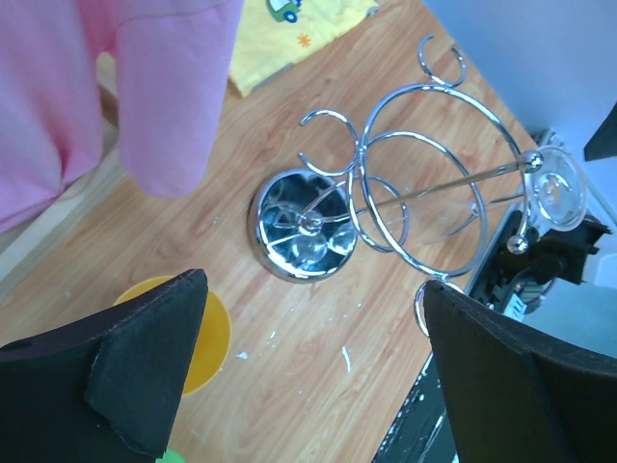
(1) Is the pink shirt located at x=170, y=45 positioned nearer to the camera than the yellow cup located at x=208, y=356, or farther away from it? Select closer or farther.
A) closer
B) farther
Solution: A
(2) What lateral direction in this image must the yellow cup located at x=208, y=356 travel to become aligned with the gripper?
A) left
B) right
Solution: B
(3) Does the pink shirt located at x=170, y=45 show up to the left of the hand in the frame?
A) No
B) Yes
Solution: B
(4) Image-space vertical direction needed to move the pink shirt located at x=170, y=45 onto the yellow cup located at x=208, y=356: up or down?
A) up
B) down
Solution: B
